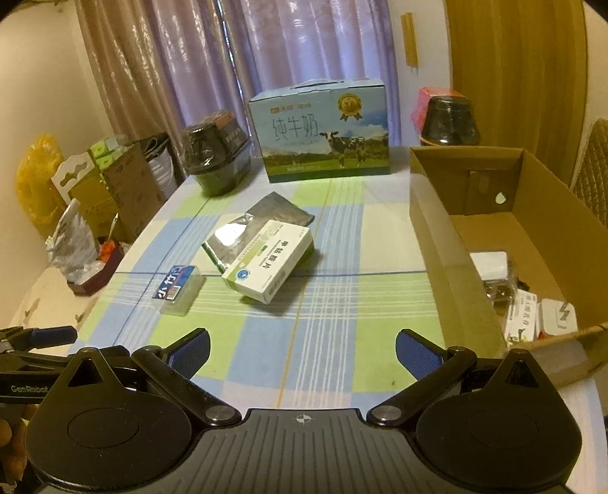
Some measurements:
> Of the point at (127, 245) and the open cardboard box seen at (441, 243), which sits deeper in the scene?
point at (127, 245)
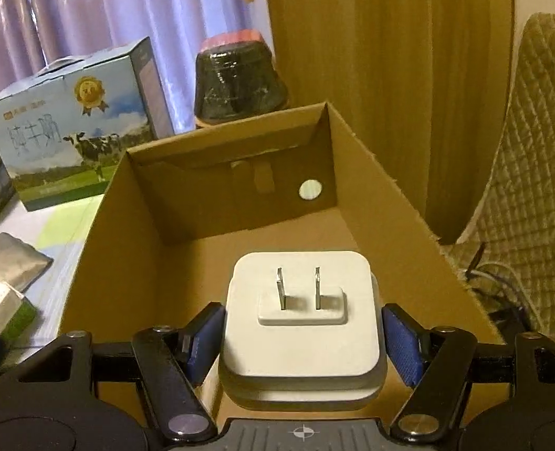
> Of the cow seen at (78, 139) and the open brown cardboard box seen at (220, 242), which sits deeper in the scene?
cow
